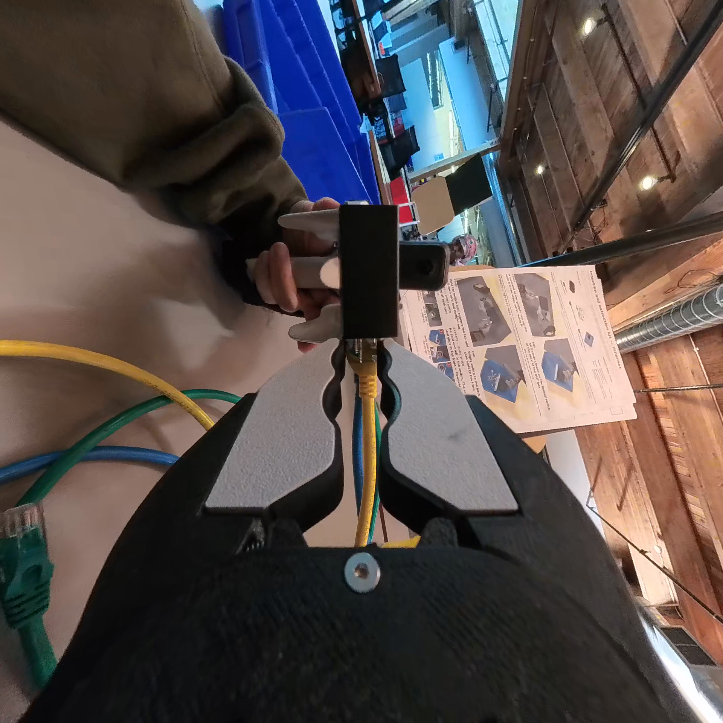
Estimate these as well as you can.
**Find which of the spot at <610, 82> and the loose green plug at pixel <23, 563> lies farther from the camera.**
Farther: the spot at <610, 82>

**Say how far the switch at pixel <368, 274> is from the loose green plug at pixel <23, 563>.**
They're about 15.8 cm apart.

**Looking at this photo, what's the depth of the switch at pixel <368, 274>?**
It's 12.4 cm away.

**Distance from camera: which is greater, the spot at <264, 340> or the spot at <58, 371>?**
The farther one is the spot at <264, 340>.

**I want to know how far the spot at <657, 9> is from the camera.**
Around 287.3 cm.

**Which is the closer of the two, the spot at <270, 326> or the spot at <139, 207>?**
The spot at <139, 207>, by the look of it.

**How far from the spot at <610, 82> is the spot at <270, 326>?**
About 595.4 cm apart.

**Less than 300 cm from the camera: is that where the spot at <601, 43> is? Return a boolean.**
False

